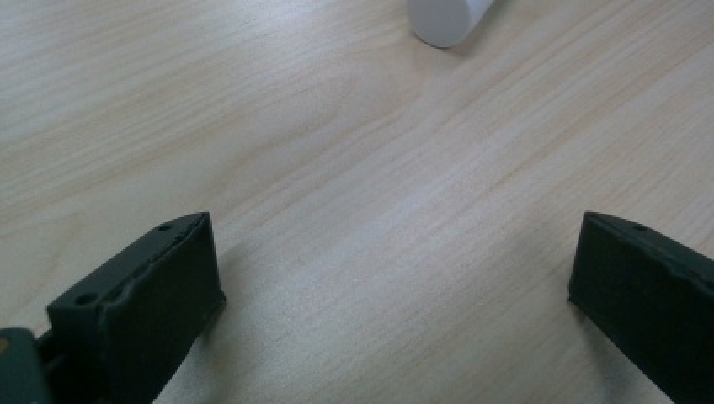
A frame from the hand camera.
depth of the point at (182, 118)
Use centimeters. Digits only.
12.7
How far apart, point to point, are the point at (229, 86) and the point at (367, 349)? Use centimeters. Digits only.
10.2
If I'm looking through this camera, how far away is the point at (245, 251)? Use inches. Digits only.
4.2
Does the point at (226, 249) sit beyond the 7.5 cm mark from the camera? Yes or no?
yes
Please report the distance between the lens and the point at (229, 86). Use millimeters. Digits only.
133
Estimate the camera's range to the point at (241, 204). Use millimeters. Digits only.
112
